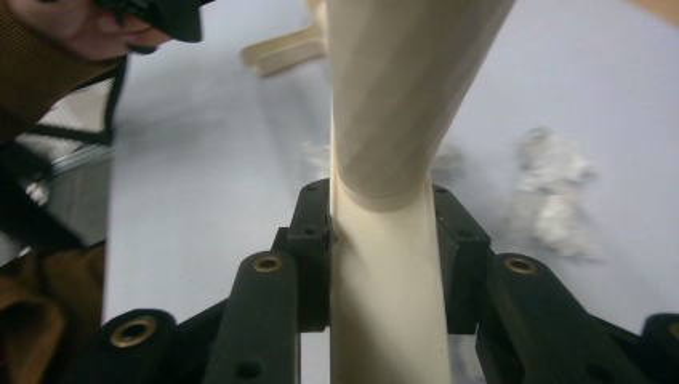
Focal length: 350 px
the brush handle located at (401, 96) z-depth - 5.2 cm
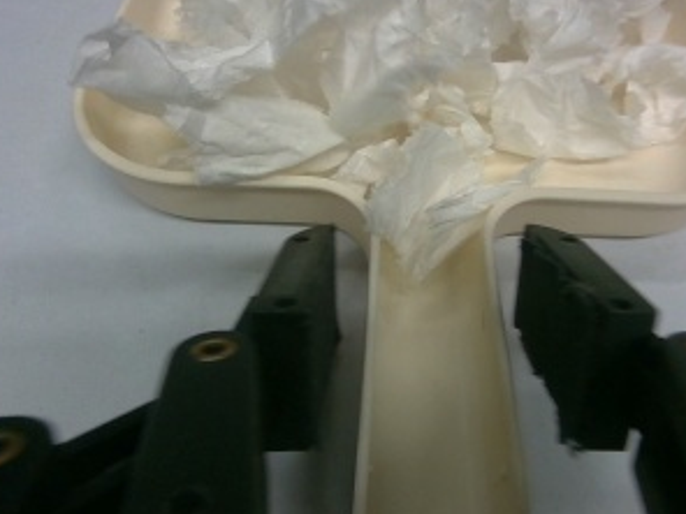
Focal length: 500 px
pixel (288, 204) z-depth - 10.6 cm
